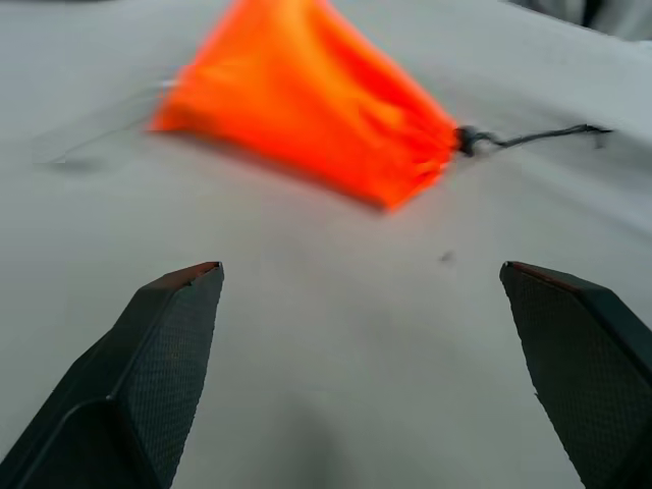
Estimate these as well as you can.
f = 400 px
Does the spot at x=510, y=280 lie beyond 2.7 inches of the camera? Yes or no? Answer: yes
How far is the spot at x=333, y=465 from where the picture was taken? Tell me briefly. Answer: 4.3 inches, roughly.
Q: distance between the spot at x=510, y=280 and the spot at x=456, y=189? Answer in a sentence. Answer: My estimate is 6.2 inches.
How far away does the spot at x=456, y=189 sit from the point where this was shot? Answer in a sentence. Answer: The camera is 9.6 inches from the spot at x=456, y=189.
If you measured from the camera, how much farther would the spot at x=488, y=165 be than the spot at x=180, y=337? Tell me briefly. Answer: Roughly 7.7 inches farther from the camera.
